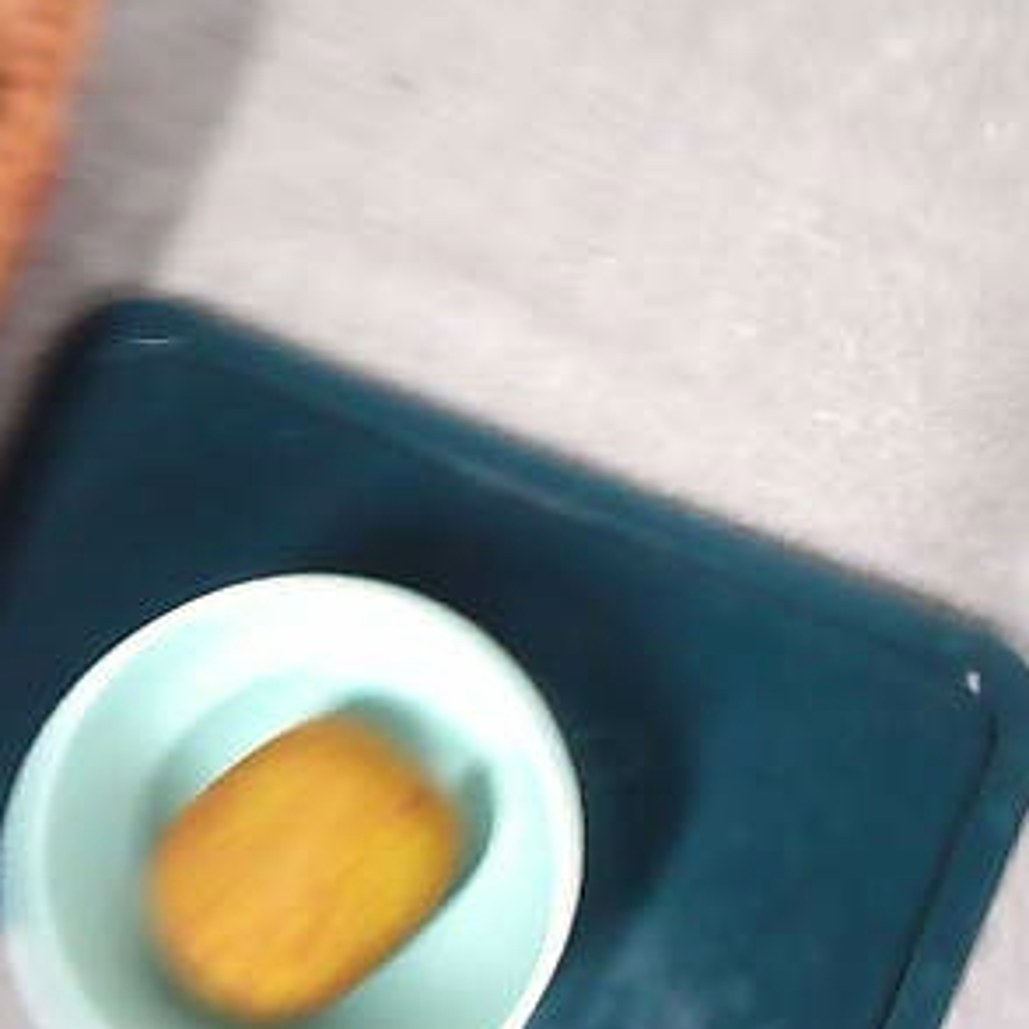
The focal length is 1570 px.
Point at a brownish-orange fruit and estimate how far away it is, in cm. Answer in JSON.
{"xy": [306, 866], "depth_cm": 34.6}
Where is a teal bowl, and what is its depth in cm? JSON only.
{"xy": [82, 848], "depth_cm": 34.8}
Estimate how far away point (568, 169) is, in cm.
40.9
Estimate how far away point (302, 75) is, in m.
0.417
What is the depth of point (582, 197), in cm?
40.8
